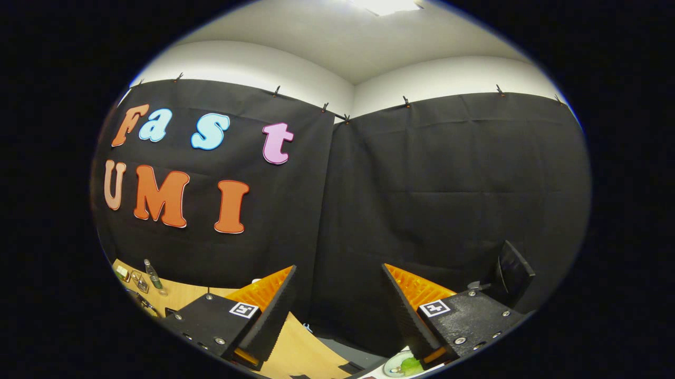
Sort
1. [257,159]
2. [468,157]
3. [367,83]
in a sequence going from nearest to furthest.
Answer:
[468,157], [257,159], [367,83]

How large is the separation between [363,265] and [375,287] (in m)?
0.143

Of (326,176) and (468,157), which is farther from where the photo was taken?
(326,176)

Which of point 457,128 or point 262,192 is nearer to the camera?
point 457,128

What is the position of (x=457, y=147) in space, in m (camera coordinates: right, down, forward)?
(0.476, -0.209, 0.523)

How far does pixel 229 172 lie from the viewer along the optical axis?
0.618m

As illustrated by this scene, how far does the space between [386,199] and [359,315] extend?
2.303 feet

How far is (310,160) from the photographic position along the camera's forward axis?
862 mm

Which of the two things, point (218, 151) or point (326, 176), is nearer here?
point (218, 151)

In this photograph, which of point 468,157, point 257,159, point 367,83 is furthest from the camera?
point 367,83

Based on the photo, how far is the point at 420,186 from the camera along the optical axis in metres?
0.624

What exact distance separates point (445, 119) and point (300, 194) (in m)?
0.806

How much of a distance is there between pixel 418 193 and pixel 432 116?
422 mm

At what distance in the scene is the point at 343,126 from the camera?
100.4 centimetres

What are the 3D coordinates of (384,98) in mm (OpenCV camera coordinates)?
(461, -1086, 1396)

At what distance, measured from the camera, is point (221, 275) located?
2.012 feet

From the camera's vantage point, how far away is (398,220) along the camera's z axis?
0.669 metres

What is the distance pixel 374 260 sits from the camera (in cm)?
69.8

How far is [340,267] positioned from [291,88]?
178.8 cm

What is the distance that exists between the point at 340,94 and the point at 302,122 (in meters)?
1.264

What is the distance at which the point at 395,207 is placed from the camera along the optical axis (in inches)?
27.17

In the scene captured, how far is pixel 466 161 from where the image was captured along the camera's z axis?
495 mm

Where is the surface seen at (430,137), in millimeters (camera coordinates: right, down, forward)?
(397, -276, 614)
